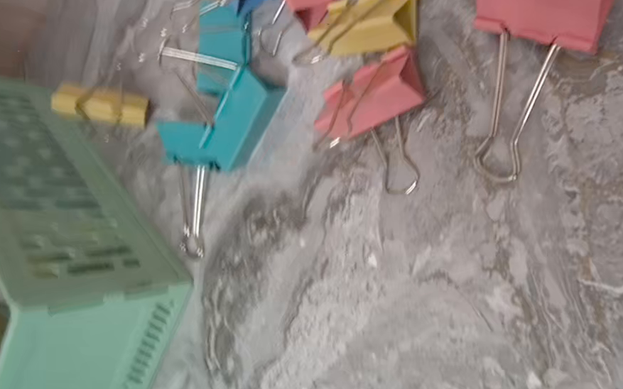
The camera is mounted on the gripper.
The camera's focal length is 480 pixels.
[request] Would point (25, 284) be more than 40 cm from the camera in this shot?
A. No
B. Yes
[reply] A
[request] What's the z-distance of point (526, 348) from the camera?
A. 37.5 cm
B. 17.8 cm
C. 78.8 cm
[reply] B
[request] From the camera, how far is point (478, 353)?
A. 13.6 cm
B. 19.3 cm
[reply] B
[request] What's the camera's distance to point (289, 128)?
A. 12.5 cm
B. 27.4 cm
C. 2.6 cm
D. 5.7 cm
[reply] B
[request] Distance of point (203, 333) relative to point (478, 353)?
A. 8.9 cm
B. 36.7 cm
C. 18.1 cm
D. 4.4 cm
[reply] C
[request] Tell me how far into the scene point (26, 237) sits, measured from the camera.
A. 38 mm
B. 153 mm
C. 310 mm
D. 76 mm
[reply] C
